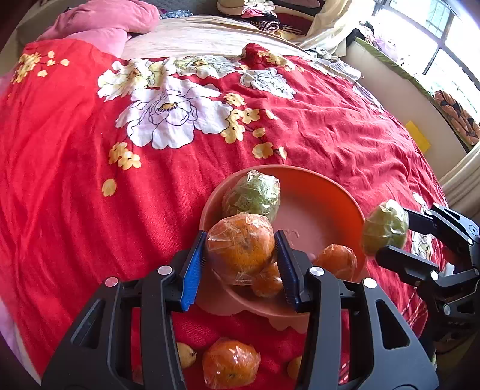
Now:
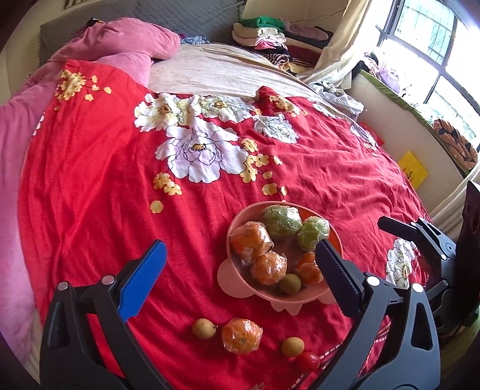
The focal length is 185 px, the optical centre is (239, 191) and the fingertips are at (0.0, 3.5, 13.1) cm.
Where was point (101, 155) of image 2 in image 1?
[55, 134]
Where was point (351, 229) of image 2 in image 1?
[372, 202]
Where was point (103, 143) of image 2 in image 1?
[57, 120]
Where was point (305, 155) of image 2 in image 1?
[306, 110]
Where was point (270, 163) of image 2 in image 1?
[262, 118]
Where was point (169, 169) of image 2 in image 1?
[127, 136]
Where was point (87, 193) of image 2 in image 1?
[39, 182]
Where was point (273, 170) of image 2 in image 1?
[266, 126]
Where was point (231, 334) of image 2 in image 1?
[215, 368]
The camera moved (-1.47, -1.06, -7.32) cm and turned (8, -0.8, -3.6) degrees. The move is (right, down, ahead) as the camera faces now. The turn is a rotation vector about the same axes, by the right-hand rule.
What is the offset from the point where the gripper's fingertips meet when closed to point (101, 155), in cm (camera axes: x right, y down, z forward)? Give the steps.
In image 1: (55, 134)
Lens distortion: too large to triangulate
Estimated depth ≈ 22.1 cm
Right of the camera ≈ -21.1 cm
Down from the camera ≈ -5.6 cm
Offset = (right, down, depth) - fingertips = (-21.1, -5.6, 22.1) - (0.0, 3.5, 13.1) = (-21.1, -9.1, 9.0) cm
Between the fingers? no
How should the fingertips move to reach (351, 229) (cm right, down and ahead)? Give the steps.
In image 1: (372, 202)
Lens distortion: too large to triangulate
Estimated depth ≈ 25.1 cm
Right of the camera ≈ 17.8 cm
Down from the camera ≈ 6.0 cm
Offset = (right, down, depth) - fingertips = (17.8, 6.0, 25.1) - (0.0, 3.5, 13.1) = (17.8, 2.5, 12.0) cm
Between the fingers? no
